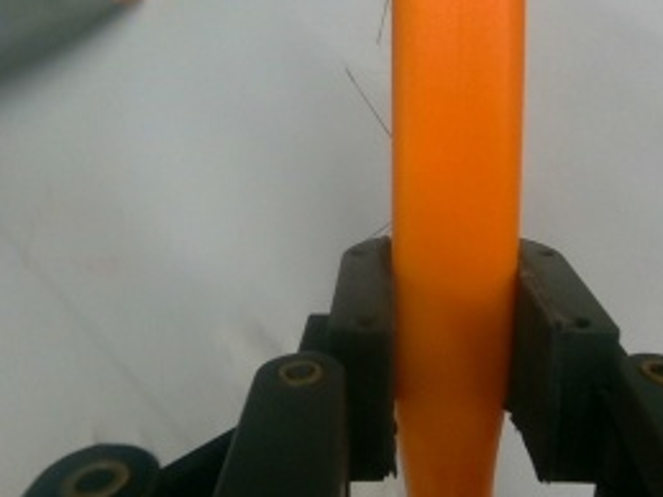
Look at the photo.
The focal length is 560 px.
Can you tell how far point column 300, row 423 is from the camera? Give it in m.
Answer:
0.063m
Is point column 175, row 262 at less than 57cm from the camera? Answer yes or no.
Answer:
yes
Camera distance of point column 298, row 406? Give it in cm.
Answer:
6.6cm
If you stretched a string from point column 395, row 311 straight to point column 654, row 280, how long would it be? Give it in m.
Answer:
0.141m
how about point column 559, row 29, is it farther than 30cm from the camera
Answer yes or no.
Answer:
no
